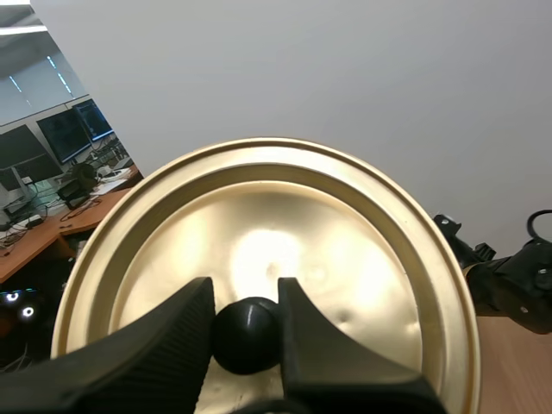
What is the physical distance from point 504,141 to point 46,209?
109.30 inches

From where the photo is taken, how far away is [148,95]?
53.2 cm

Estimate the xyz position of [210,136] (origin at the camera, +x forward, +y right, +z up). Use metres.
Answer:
(0.550, -0.118, 0.114)

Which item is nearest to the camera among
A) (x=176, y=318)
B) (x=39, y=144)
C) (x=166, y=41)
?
(x=176, y=318)

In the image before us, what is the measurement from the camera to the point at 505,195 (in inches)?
19.84

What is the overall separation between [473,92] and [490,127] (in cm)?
5.6

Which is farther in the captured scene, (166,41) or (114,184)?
(114,184)

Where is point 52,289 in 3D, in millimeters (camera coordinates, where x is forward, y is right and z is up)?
(2113, -1464, -530)

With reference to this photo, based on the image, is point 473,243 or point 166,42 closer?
point 166,42

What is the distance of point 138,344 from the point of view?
7.2cm

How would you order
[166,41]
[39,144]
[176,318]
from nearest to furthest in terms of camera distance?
[176,318] → [166,41] → [39,144]

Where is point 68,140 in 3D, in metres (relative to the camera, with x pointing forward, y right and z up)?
(2.632, -1.691, 0.524)

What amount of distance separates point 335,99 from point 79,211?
2.243m

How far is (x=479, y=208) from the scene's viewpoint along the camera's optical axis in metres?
0.525

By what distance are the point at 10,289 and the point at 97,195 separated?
77.1 centimetres

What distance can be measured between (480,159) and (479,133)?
0.134 feet

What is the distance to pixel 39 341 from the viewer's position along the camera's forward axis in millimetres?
2224

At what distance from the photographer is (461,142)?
473 mm

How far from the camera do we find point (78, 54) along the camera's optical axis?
20.44 inches

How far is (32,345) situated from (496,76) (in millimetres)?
2859

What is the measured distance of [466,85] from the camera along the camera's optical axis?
43.2cm

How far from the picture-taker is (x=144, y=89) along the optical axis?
528 mm
